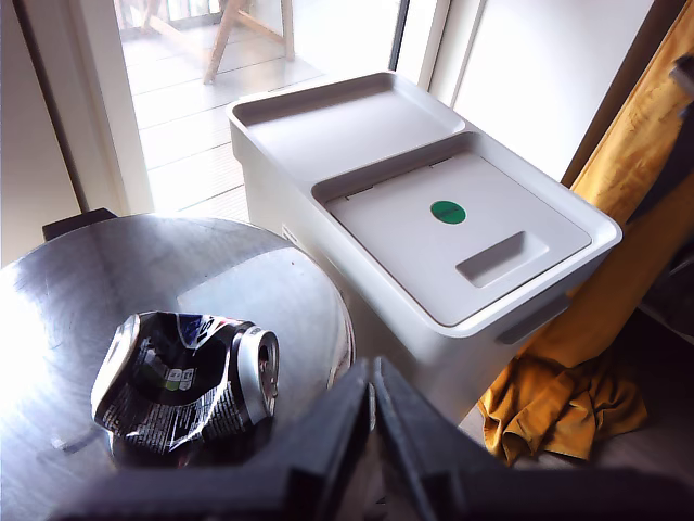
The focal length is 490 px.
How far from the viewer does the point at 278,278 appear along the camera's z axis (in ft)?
1.401

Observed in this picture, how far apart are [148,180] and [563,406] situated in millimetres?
912

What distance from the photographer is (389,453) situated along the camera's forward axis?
103 millimetres

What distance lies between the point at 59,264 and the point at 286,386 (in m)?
0.222

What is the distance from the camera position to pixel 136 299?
1.290 feet

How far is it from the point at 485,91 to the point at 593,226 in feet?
1.870

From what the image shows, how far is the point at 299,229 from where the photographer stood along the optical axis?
49.3 cm

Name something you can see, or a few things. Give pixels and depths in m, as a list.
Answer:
- can [185,375]: 0.318 m

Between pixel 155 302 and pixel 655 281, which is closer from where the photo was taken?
pixel 155 302

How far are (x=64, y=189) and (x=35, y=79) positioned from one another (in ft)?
0.395

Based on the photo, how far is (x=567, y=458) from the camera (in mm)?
1015

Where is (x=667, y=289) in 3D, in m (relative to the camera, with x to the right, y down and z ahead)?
(0.618, 0.037, 0.990)

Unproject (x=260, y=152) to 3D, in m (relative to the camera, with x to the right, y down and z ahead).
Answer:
(-0.103, -0.124, 0.514)

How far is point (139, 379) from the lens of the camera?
11.61 inches

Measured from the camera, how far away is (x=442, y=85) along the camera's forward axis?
1.017 meters

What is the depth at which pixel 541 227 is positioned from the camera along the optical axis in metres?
0.493

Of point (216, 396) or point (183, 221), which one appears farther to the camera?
point (183, 221)

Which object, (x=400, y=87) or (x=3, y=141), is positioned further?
(x=400, y=87)
